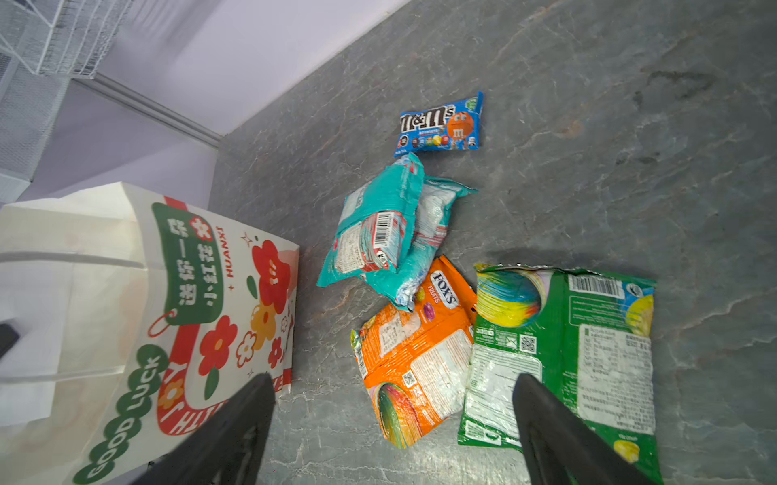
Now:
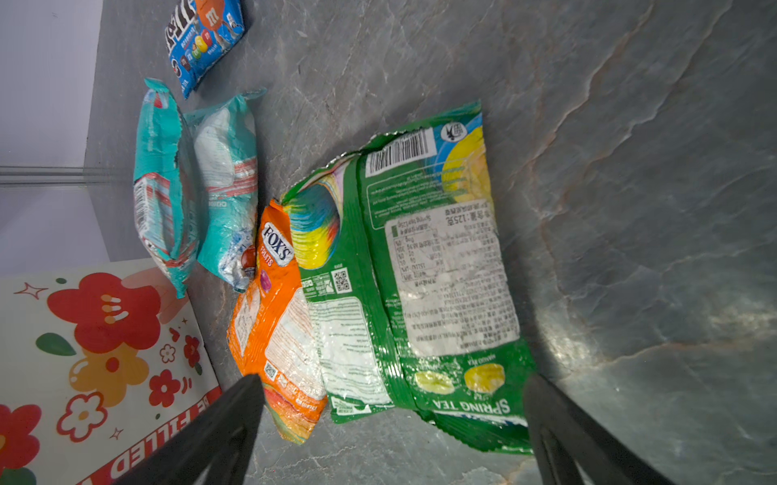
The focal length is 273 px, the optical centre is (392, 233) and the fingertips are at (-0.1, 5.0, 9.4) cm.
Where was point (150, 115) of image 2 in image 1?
[405, 175]
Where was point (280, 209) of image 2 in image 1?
[450, 266]
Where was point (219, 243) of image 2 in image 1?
[409, 271]
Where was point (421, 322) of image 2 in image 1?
[590, 396]
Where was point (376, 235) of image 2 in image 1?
[570, 328]
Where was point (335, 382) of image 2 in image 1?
[480, 410]
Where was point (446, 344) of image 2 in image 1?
[605, 417]
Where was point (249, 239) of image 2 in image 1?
[425, 276]
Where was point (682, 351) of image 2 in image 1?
out of view
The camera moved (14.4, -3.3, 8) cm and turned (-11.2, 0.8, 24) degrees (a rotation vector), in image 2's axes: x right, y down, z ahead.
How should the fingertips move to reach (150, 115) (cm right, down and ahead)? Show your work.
Match in image 1: (405, 175)
Lens distortion: small
With the camera's turn undone = (405, 175) rotated by (11.2, -0.8, -24) degrees = (364, 118)
Parallax in x = 364 - 150 = 214 px
Pixels from centre = 364 - 392 = -28 px
Depth = (focal length · move right - pixels from centre · move ahead) / parallax = (273 · 14.4 - (-28) · 8) / 214 = (3931.2 - (-224)) / 214 = 4155.2 / 214 = 19.4 cm
Right of the camera ≈ -17.3 cm
Down from the camera ≈ -7.9 cm
From the fingertips = (right, down, depth) - fingertips = (-17.3, -7.9, 19.4) - (-0.1, 5.0, 9.4) = (-17.2, -12.9, 10.0) cm
Between the fingers? no
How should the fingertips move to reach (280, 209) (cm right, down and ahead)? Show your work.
Match in image 1: (450, 266)
Lens distortion: small
With the camera's turn undone = (450, 266) rotated by (11.2, -0.8, -24) degrees = (444, 188)
Parallax in x = 444 - 280 = 164 px
Pixels from centre = 444 - 392 = 52 px
Depth = (focal length · move right - pixels from centre · move ahead) / parallax = (273 · 14.4 - 52 · 8) / 164 = (3931.2 - 416) / 164 = 3515.2 / 164 = 21.4 cm
Right of the camera ≈ -8.8 cm
Down from the camera ≈ -1.7 cm
From the fingertips = (right, down, depth) - fingertips = (-8.8, -1.7, 21.4) - (-0.1, 5.0, 9.4) = (-8.7, -6.7, 12.0) cm
Between the fingers? no
